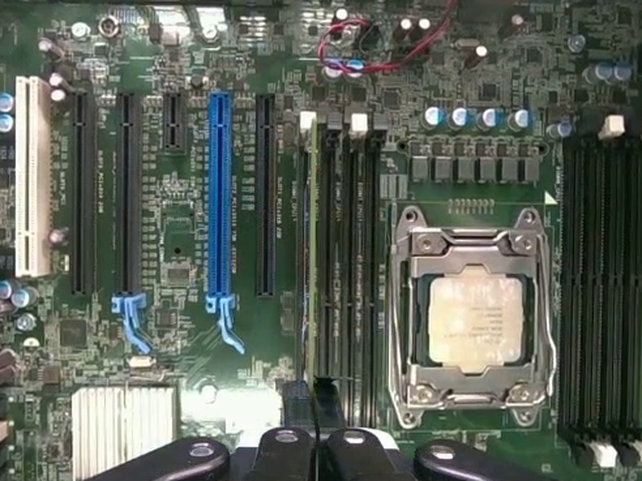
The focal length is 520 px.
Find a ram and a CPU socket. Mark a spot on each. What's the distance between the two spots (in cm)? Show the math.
Ram: pixel (311, 244), depth ≈ 23.0 cm
CPU socket: pixel (474, 322), depth ≈ 23.3 cm
Gap in the image plane ≈ 8.2 cm
Depth gap = 23.3 - 23.0 = 0.3 cm
Distance = sqrt(gap in the image plane^2 + depth gap^2) = sqrt(8.2^2 + 0.3^2) = 8.2 cm
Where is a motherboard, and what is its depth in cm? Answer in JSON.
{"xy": [198, 348], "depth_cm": 23.5}
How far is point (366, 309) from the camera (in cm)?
23.6
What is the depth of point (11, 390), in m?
0.232
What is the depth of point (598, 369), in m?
0.241
